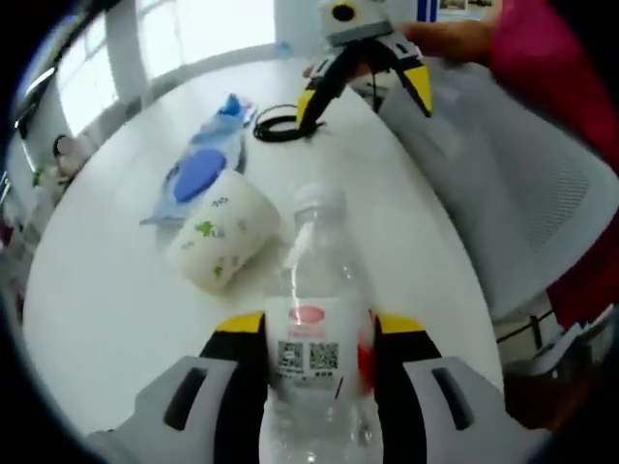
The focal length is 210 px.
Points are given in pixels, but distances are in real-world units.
[request] what is distance between point (417, 269) and point (422, 147)
No need to be exact.
[reply] 21cm
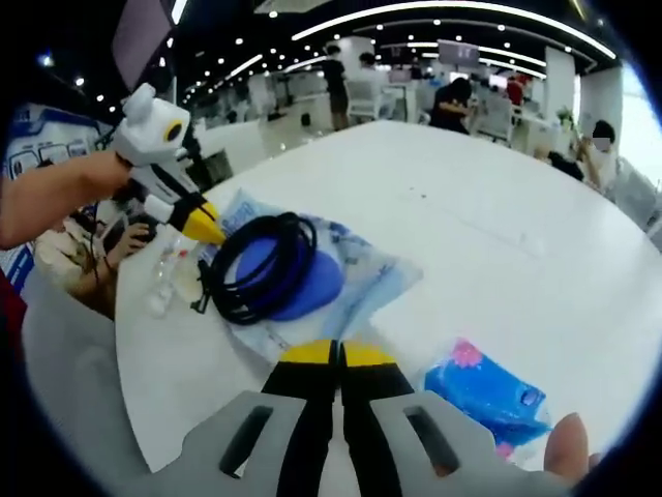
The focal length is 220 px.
[request] what is distance between point (281, 229) and point (249, 71)
No need to be exact.
[reply] 574cm
